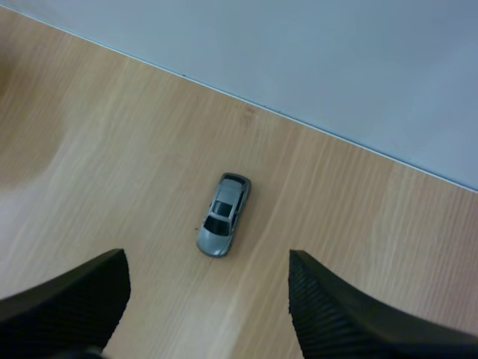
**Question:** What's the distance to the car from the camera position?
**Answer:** 218 mm

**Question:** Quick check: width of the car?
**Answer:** 23 mm

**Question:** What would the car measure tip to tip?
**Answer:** 66 mm

